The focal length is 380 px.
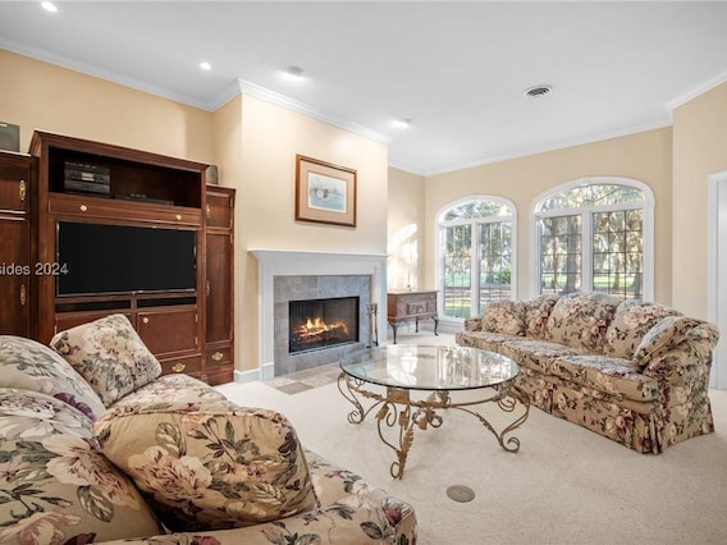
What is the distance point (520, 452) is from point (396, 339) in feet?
11.7

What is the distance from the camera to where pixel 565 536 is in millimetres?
1662

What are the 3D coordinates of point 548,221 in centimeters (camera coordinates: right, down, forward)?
(276, -76, 560)

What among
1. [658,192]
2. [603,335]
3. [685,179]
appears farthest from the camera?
[658,192]

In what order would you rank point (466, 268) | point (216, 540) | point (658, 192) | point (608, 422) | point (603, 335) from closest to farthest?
1. point (216, 540)
2. point (608, 422)
3. point (603, 335)
4. point (658, 192)
5. point (466, 268)

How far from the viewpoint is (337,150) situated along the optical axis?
469 cm

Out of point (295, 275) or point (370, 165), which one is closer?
point (295, 275)

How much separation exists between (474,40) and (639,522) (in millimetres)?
3280

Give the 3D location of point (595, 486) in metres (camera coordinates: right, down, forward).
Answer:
(1.26, 1.16, 2.03)

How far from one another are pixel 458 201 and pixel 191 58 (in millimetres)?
4540

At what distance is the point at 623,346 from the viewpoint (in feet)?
9.97

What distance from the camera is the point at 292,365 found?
14.1 ft

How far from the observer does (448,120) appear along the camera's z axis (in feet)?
15.4

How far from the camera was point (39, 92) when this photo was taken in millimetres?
3361

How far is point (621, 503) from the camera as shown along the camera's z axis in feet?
6.16

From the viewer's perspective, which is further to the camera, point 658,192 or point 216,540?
point 658,192

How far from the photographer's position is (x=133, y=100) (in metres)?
3.81

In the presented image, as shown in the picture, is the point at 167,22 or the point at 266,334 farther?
the point at 266,334

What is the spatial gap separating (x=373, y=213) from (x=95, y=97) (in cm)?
309

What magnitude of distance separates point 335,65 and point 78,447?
137 inches

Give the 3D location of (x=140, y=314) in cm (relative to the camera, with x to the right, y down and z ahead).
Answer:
(-190, 35, 336)

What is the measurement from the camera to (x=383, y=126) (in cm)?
487

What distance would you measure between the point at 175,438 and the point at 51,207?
3017 mm
